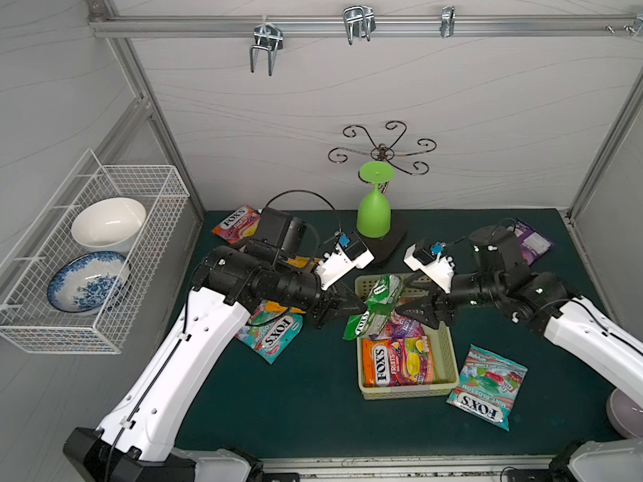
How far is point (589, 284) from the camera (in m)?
1.088
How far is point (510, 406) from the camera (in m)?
0.846
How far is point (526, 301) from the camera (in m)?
0.545
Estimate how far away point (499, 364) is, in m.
0.911
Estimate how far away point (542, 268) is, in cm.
115.0
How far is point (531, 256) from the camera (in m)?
1.123
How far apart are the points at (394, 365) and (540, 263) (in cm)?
54.2
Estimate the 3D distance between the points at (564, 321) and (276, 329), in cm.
66.6
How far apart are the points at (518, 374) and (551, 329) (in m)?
0.416
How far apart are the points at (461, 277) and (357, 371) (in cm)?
32.7
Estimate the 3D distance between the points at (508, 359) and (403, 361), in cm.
24.9
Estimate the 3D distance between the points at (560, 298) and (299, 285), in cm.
36.5
